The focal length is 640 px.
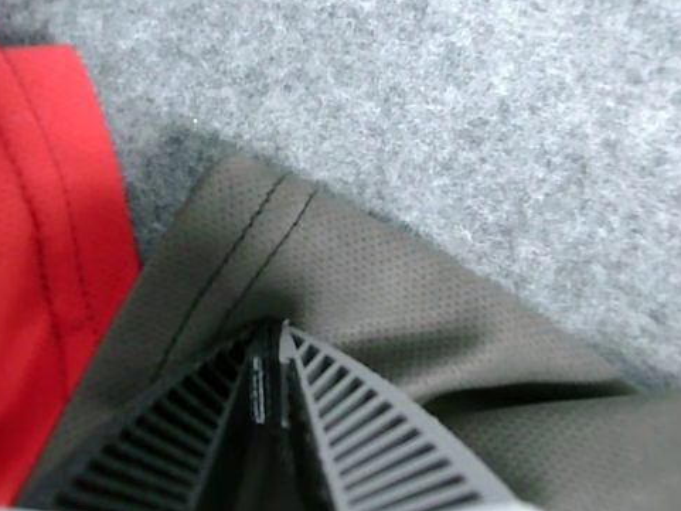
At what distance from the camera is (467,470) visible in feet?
0.29

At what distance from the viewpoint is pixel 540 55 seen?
0.15 meters

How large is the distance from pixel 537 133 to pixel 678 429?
7.2 centimetres

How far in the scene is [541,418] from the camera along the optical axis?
0.14m

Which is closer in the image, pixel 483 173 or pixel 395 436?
pixel 395 436

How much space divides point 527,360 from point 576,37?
7.7cm

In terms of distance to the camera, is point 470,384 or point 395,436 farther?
point 470,384

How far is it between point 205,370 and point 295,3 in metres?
0.09

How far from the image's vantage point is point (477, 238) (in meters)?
0.15

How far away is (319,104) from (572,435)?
0.296ft

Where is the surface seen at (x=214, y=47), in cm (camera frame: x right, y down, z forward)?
(-2.8, -4.7, 14.2)

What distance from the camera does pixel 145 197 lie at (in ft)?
0.47

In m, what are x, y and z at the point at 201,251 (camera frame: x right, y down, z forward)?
(-0.029, -0.001, 0.130)

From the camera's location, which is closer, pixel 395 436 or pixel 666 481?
pixel 395 436

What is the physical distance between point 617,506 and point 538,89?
93 millimetres

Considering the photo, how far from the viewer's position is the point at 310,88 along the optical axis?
0.15m

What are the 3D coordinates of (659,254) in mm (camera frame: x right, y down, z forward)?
(76, 0, 161)

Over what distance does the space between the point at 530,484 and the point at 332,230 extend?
6.6 centimetres

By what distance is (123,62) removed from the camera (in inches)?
5.46

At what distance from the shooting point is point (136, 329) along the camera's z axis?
12.9 cm

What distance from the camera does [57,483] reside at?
0.268 ft
